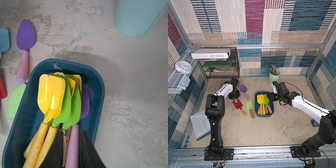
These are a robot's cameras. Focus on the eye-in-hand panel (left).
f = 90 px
The storage box at <25, 123> sideways from the fingers: how far? left by 11.0 centimeters
Report the horizontal and vertical correction that brings the gripper in line with the light-blue shovel at <1, 39>. left by 25.8 centimeters, then up by 6.7 centimeters
Would the hand remain short of the storage box at <25, 123> following a 20 centimeters forward move along its axis? True or false? false
How far should the end effector advance along its axis to be level with the light-blue shovel at <1, 39>? 31.2 centimeters
